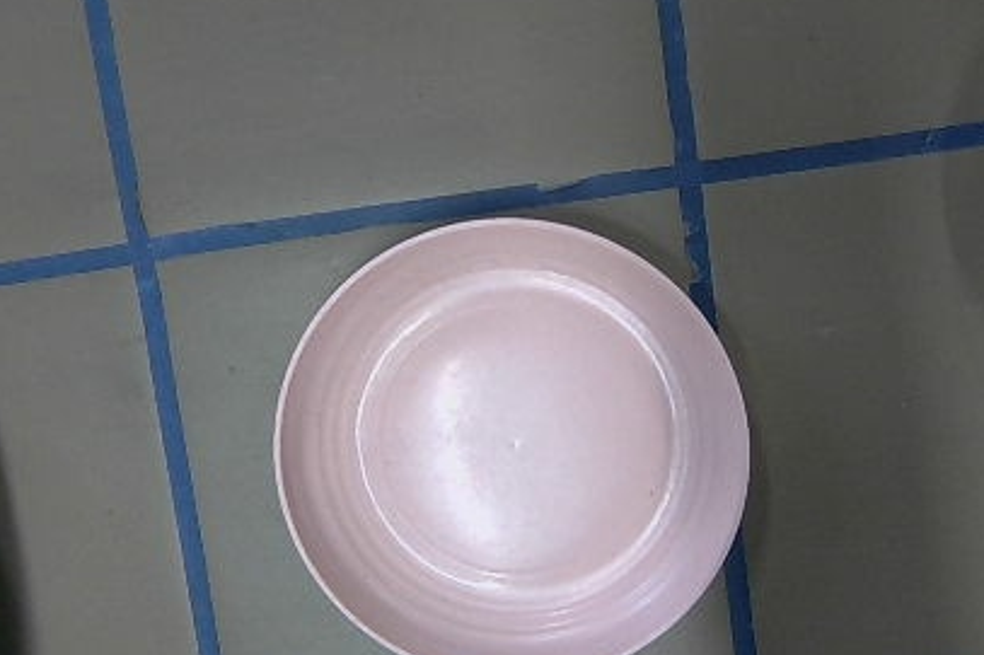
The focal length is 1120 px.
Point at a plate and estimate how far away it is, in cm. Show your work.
Position in the image: (516, 431)
Opposite edges: (302, 555), (722, 345)
Apparent size = sqrt((722 - 302)^2 + (555 - 345)^2) = 470 px
Physical size: about 20.2 cm
Distance = focal length * physical size / apparent size = 1120 * 20.2 / 470 = 48.1 cm
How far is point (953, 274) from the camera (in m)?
0.479
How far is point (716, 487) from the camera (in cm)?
48.4
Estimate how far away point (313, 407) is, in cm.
49.1
